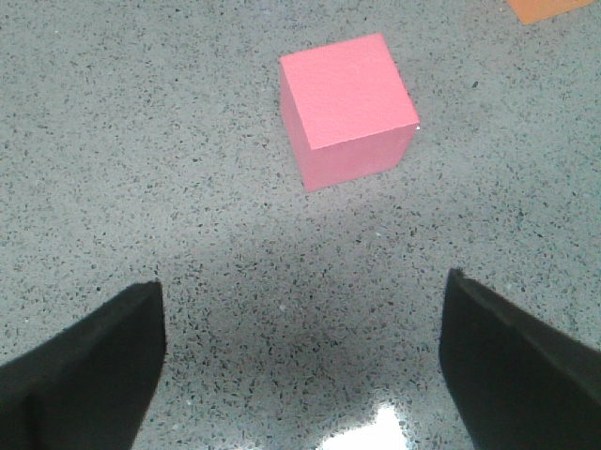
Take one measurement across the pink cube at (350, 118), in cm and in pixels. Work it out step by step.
Physical size ≈ 7.9 cm
Edges: (330, 45), (366, 175)
Apparent size = √((366 − 330)² + (175 − 45)²) = 135 px
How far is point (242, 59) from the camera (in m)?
0.317
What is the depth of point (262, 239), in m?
0.274
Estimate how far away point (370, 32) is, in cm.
32.7
